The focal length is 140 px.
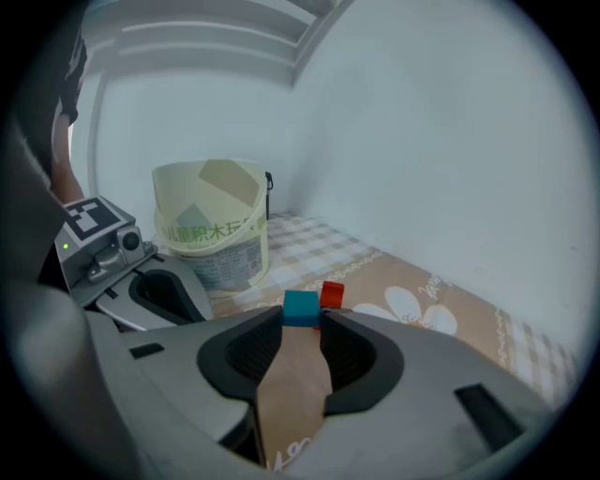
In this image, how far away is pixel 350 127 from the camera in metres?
0.376

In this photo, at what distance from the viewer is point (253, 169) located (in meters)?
0.169

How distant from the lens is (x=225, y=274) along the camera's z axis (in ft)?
0.586

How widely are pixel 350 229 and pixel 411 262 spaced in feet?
0.693

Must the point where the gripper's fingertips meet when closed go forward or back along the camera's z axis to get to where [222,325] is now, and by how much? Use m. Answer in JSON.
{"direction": "back", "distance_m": 0.042}

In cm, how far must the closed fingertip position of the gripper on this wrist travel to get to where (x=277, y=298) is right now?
10.5

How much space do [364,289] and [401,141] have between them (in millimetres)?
358

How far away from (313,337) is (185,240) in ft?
0.632

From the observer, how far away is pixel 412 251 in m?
0.298

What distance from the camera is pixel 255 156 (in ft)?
1.997

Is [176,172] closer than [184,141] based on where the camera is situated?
Yes

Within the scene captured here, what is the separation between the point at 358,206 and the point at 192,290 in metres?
0.439

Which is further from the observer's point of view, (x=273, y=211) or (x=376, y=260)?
(x=273, y=211)

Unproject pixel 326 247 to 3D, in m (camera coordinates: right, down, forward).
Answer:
(0.069, 0.027, 0.369)

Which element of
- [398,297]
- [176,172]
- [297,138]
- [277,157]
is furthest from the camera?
[277,157]

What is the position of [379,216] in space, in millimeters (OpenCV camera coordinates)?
(219, -58, 363)

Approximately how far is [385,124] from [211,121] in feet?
2.175

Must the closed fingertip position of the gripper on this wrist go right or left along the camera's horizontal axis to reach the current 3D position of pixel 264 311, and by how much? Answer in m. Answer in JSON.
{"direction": "left", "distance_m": 0.020}

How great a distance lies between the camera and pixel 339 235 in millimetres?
447

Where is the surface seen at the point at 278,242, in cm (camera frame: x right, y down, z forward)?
(-6.0, 1.5, 38.3)

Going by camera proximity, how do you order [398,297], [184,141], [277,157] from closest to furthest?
1. [398,297]
2. [184,141]
3. [277,157]

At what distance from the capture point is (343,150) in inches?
16.45

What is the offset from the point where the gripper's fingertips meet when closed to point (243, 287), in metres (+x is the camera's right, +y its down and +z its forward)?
(-0.082, 0.026, 0.098)

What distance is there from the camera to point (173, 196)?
12.4 centimetres

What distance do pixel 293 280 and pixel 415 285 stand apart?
0.778 feet

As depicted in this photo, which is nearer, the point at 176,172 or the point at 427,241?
the point at 176,172

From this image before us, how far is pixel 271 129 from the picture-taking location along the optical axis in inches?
23.57
